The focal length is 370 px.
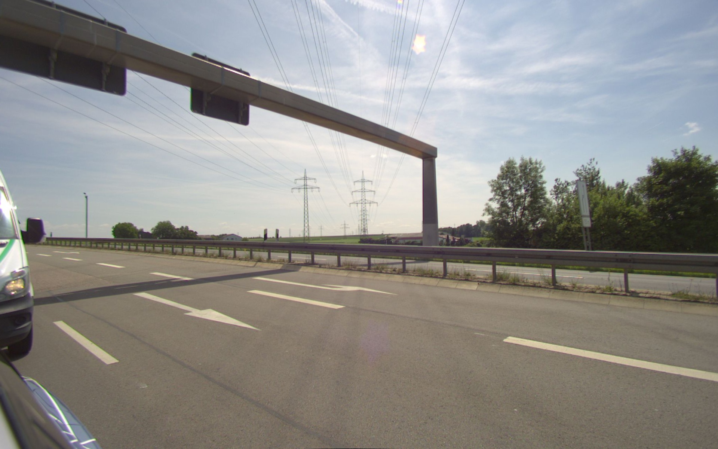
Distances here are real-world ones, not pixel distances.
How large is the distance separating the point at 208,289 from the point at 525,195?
36.1m

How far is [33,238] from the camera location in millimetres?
4842

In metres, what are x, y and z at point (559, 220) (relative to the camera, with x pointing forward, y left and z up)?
(33.64, -18.54, 0.23)

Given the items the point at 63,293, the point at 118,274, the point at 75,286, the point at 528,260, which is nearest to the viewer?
the point at 528,260

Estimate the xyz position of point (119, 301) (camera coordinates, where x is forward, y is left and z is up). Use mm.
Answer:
(7863, 4921, -1599)

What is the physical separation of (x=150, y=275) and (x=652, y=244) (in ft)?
114

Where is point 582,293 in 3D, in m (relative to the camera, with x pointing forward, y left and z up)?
(7.18, -4.40, -1.31)

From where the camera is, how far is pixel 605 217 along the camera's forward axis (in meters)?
31.2

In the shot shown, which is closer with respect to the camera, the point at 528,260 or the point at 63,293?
the point at 528,260

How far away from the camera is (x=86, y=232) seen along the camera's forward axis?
1232 inches

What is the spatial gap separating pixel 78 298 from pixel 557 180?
141 ft

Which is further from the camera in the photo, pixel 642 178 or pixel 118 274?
pixel 642 178

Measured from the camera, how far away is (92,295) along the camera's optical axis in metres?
8.61

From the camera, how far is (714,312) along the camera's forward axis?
19.2 feet

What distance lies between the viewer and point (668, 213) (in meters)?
30.0

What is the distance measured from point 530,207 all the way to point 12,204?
3766 centimetres

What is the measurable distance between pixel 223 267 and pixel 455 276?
9358 millimetres

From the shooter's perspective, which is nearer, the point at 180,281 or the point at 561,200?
the point at 180,281

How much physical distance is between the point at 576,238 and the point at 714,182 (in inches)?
437

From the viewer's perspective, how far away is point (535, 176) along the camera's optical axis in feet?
116

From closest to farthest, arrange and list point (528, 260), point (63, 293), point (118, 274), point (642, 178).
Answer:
point (528, 260), point (63, 293), point (118, 274), point (642, 178)

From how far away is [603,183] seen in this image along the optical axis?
120 ft

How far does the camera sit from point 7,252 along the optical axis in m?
4.28
